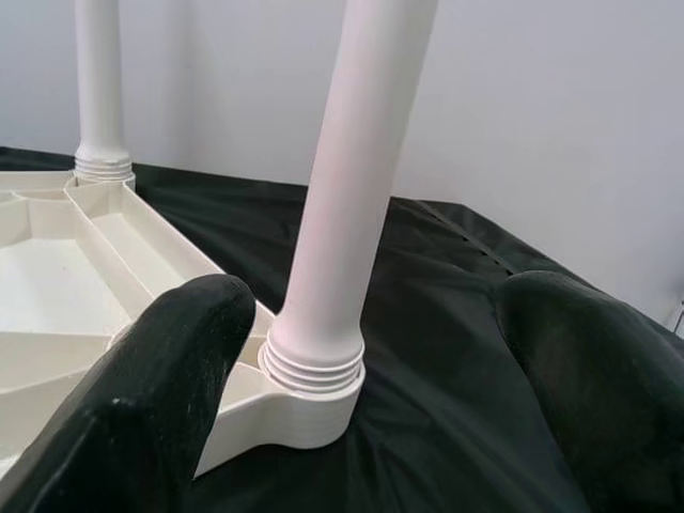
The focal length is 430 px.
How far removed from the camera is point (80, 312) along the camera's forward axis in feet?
0.920

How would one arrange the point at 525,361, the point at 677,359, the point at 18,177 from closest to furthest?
the point at 677,359 < the point at 525,361 < the point at 18,177

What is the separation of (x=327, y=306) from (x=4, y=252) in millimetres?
282

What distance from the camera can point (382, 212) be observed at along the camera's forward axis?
0.622 feet

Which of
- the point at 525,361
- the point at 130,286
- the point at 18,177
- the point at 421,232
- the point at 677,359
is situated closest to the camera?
the point at 677,359

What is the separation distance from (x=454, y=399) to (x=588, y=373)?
0.714 ft

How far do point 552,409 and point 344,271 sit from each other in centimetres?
11.9

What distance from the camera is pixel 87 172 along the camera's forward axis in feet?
1.386

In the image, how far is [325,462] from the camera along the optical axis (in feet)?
0.691

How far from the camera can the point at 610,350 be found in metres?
0.067

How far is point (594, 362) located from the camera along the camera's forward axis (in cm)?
6.9

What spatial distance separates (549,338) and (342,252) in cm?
11.6

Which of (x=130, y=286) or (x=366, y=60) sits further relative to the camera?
(x=130, y=286)

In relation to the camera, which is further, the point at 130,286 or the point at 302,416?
the point at 130,286

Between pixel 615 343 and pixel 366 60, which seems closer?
pixel 615 343

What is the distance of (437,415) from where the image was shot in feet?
0.837

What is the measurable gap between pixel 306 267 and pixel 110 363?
13.7cm

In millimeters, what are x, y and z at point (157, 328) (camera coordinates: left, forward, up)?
(29, 68, -13)

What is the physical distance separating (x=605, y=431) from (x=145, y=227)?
0.388 m

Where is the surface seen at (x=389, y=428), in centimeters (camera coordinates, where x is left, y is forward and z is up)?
(-2.8, 24.0, -10.0)

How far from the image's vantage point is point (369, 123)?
0.567 feet

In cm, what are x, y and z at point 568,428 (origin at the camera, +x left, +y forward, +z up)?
(-4.0, 7.5, -3.1)

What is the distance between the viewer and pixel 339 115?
17.6 cm
